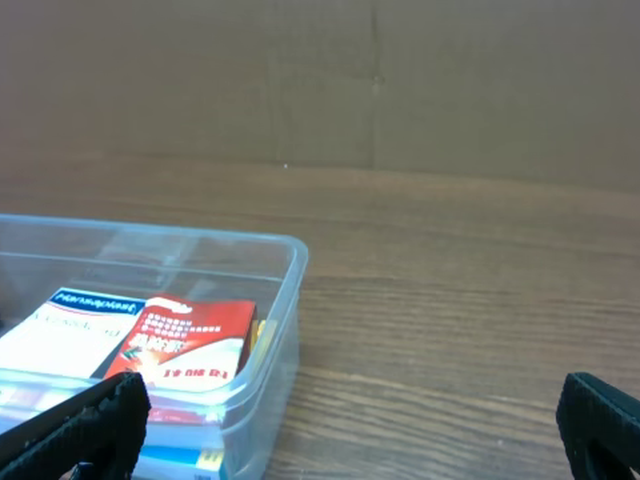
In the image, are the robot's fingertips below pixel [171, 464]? no
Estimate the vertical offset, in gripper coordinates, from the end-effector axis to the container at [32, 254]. down by 7.5 cm
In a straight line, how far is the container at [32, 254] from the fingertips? 33.3 cm
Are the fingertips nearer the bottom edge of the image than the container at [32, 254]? yes
